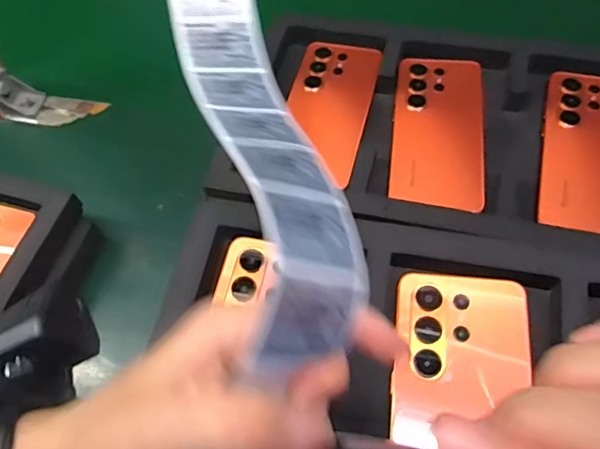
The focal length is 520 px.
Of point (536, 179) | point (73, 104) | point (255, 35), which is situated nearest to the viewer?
point (255, 35)

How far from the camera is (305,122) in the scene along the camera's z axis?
47.9 centimetres

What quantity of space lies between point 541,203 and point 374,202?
134mm

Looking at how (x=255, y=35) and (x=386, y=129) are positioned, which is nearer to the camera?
(x=255, y=35)

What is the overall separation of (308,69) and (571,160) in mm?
251

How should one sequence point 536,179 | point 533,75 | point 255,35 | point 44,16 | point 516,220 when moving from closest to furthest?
point 255,35
point 516,220
point 536,179
point 533,75
point 44,16

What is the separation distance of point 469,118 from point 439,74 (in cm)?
6.0

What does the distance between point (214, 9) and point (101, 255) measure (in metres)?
0.289

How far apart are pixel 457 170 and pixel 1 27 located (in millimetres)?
1118

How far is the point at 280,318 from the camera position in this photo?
0.580 feet

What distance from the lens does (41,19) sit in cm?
117.7

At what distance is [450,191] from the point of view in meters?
0.429

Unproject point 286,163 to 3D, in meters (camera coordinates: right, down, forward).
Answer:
(-0.005, -0.026, 0.220)

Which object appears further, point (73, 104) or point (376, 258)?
point (73, 104)

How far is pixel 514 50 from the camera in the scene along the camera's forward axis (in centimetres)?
49.2

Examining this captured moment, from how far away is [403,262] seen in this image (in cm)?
33.0

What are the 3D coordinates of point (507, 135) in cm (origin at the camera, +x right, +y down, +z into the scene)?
(18.1, -7.7, 45.4)

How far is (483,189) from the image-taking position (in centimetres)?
42.6

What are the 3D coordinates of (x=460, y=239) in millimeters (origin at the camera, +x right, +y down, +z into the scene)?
(102, 9, 332)

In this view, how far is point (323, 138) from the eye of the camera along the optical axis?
1.522 feet

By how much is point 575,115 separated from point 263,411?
1.372ft

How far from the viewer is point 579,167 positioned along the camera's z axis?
43.3 cm

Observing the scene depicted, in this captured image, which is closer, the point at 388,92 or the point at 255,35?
the point at 255,35
